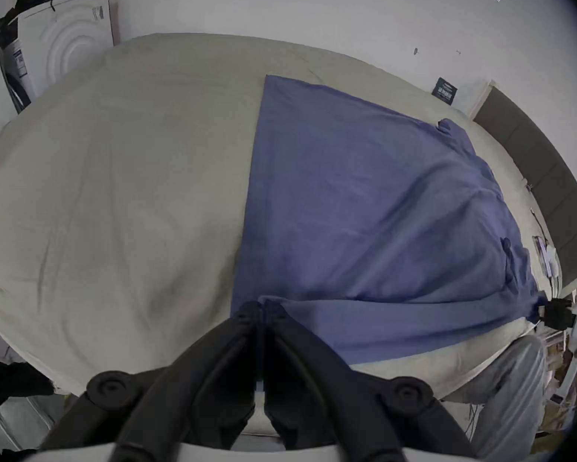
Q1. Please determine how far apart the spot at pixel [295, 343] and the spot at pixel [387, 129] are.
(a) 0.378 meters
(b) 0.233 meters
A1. a

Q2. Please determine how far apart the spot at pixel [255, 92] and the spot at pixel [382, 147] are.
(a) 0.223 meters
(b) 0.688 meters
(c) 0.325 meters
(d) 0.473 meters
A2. a

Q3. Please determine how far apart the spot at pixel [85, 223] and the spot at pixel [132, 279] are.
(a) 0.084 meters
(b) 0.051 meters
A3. a

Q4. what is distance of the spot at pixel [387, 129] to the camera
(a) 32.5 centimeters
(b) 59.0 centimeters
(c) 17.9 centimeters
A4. a

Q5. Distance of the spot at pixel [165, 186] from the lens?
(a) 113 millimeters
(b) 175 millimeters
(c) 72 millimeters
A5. b

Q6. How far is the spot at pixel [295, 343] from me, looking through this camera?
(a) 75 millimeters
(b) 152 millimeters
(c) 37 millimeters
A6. a

